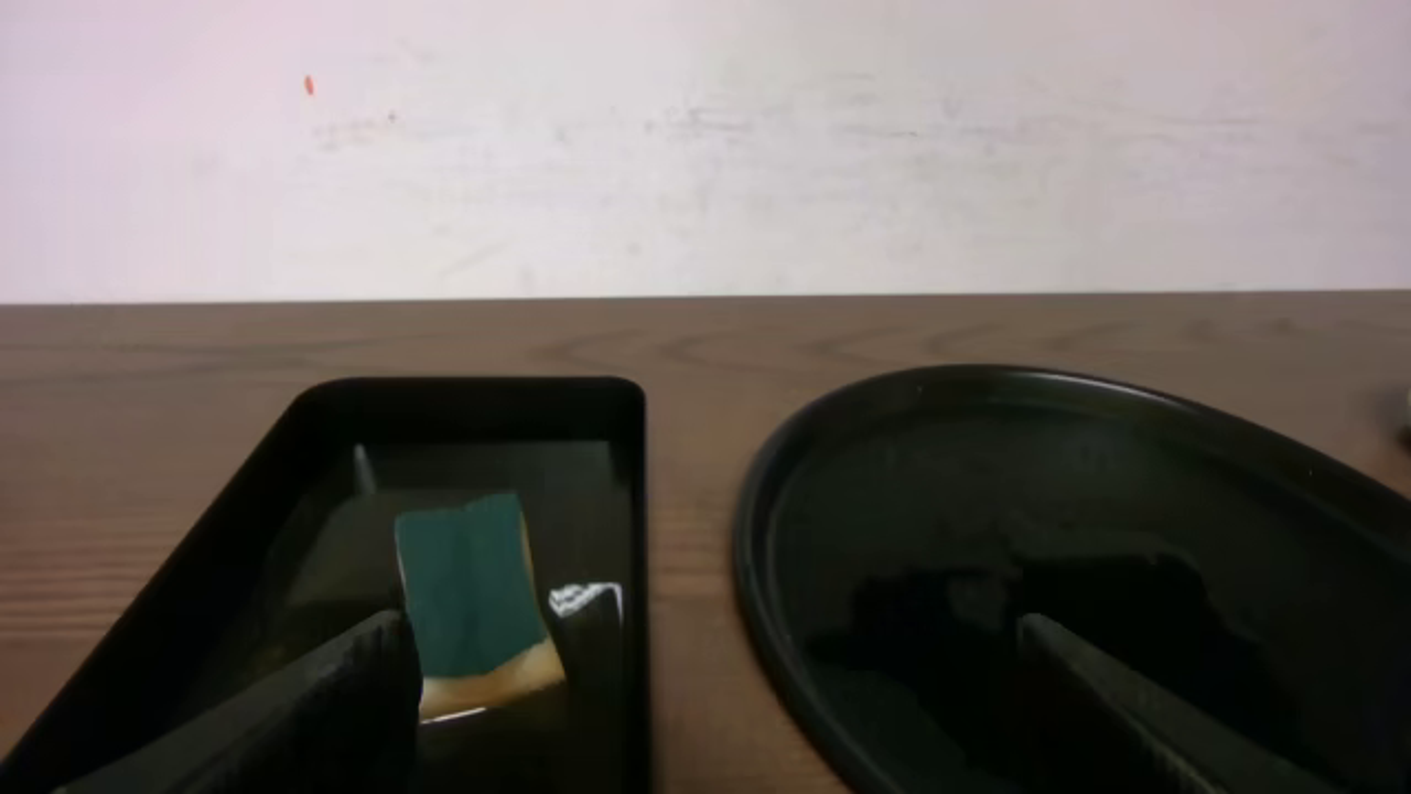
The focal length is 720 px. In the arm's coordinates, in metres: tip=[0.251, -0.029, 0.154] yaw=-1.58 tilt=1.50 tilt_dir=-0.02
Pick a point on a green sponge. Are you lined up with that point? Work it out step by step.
Green sponge: at (472, 609)
Going straight down, the gripper lands: below the image
Offset right in the image ≈ -0.087 m
Offset up in the image ≈ 0.140 m
Image right, in the arm's axes = (cos(yaw), sin(yaw)) = (cos(-1.58), sin(-1.58)) = (-0.009, -1.000)
Image up, in the arm's axes = (-sin(yaw), cos(yaw)) = (1.000, -0.009)
Move = offset right × image right + offset up × image up = -0.087 × (-0.009, -1.000) + 0.140 × (1.000, -0.009) = (0.141, 0.086) m
Goal = tip + move = (0.251, -0.029) + (0.141, 0.086) = (0.392, 0.057) m
Distance to move = √(0.141² + 0.086²) = 0.165 m
Lined up (within 0.02 m)? 0.165 ≥ 0.02, so no
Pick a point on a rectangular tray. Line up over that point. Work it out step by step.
Rectangular tray: at (384, 448)
Going straight down, the gripper lands: below the image
Offset right in the image ≈ -0.179 m
Offset up in the image ≈ 0.274 m
Image right, in the arm's axes = (cos(yaw), sin(yaw)) = (cos(-1.58), sin(-1.58)) = (-0.009, -1.000)
Image up, in the arm's axes = (-sin(yaw), cos(yaw)) = (1.000, -0.009)
Move = offset right × image right + offset up × image up = -0.179 × (-0.009, -1.000) + 0.274 × (1.000, -0.009) = (0.276, 0.177) m
Goal = tip + move = (0.251, -0.029) + (0.276, 0.177) = (0.527, 0.148) m
Distance to move = √(0.276² + 0.177²) = 0.328 m
Lined up before the move (within 0.02 m)? 0.328 ≥ 0.02, so no
